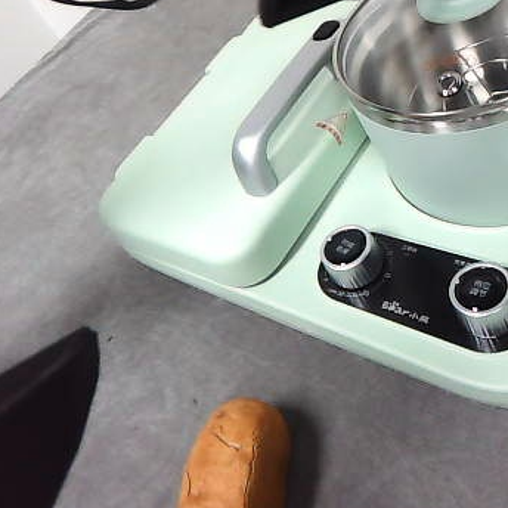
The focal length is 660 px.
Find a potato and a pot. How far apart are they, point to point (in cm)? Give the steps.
Potato: pixel (235, 471), depth: about 35.2 cm
Pot: pixel (492, 154), depth: about 33.2 cm
Difference across the image: about 21.1 cm
Depth difference = 35.2 - 33.2 = 2.0 cm
Total distance = sqrt(difference across the image^2 + depth difference^2) = sqrt(21.1^2 + 2.0^2) = 21.2 cm
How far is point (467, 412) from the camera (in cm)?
37.1
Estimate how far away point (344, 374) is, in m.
0.418
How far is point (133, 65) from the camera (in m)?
0.817
